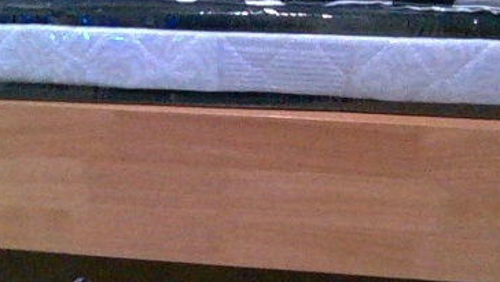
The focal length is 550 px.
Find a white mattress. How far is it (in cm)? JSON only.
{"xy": [484, 72], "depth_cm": 42.6}
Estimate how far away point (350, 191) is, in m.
0.459
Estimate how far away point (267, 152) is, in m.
0.449
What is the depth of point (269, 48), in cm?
43.0
